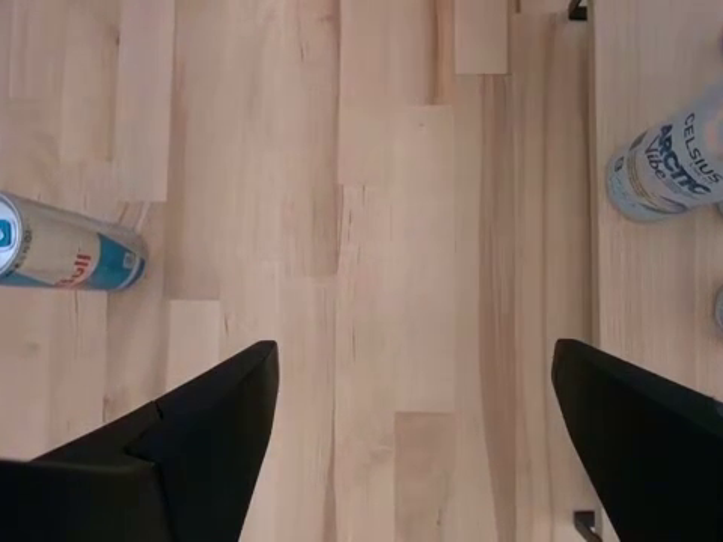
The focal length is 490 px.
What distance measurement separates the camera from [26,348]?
0.394 meters

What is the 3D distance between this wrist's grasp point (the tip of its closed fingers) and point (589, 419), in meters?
0.036

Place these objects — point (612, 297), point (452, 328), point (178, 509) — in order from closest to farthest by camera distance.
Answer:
point (178, 509)
point (612, 297)
point (452, 328)

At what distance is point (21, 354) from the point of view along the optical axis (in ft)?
1.292

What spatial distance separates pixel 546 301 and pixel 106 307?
0.348 meters

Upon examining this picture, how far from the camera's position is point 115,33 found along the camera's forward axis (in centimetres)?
40.9

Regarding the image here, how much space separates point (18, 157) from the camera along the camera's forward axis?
40.6 cm

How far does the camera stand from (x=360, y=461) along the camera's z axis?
37.4 centimetres

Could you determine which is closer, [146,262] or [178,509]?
[178,509]

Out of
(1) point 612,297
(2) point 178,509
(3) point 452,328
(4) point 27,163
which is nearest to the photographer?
(2) point 178,509

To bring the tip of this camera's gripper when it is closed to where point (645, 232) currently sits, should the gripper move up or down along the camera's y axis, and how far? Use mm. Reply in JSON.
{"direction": "up", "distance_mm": 46}

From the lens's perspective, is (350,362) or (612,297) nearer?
(612,297)

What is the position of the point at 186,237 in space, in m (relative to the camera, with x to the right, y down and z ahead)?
(-0.140, -0.027, 0.393)

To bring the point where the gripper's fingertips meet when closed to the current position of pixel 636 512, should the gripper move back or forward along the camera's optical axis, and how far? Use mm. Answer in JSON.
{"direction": "back", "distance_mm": 32}

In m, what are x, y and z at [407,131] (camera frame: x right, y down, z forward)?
(0.037, -0.111, 0.389)

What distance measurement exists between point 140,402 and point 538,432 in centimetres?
31.1

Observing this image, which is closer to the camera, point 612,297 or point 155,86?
point 612,297

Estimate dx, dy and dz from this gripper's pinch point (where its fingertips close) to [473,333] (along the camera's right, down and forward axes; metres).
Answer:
(0.073, 0.029, 0.267)

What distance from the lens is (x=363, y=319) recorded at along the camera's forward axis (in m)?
0.381

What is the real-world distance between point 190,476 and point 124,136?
15.81 inches

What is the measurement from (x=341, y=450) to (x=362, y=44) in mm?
325

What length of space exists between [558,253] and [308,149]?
21.4 cm

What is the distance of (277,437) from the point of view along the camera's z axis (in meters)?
0.378

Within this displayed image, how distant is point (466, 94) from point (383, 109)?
68mm

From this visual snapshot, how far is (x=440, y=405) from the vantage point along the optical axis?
1.224 ft

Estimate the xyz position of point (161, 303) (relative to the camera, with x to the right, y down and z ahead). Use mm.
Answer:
(-158, 26, 391)

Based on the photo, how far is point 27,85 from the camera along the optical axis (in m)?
0.410
